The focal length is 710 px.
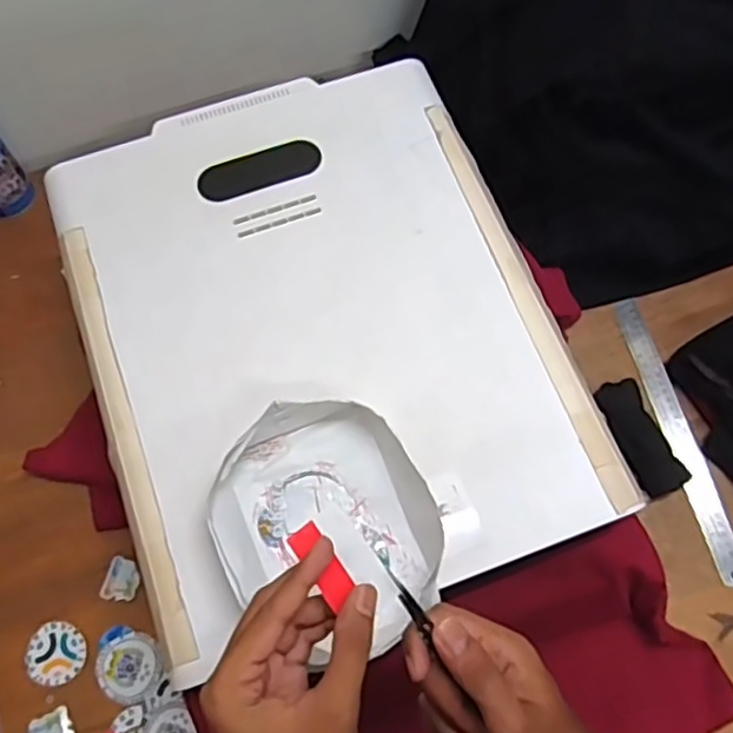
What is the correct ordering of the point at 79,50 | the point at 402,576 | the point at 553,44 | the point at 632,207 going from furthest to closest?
the point at 79,50 → the point at 632,207 → the point at 553,44 → the point at 402,576

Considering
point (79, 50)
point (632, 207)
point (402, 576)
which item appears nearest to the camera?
point (402, 576)

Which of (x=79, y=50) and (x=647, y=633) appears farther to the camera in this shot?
(x=79, y=50)

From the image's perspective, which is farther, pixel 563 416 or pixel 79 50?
pixel 79 50

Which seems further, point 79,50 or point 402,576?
point 79,50

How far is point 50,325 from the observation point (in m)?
0.845

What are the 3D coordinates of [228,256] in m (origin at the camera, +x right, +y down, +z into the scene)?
(-0.130, -0.103, 0.667)

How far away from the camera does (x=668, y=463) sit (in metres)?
0.743

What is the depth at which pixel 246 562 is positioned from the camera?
1.738 ft

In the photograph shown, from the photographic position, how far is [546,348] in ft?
2.054

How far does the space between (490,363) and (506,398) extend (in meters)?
0.035

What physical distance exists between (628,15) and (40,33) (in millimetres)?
611

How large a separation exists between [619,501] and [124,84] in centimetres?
72.6

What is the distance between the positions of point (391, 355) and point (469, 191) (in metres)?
0.180

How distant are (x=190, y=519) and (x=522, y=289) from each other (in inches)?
13.84

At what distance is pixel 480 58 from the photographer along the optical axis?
734 millimetres

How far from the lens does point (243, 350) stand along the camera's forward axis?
645mm

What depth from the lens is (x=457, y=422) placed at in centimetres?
60.8

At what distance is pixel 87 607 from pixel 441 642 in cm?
46.6

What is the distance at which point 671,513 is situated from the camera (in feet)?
2.416

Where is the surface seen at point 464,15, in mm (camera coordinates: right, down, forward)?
(102, -365, 742)

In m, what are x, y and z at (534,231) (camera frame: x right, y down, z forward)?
(0.186, -0.149, 0.790)

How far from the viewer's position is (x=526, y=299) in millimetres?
643
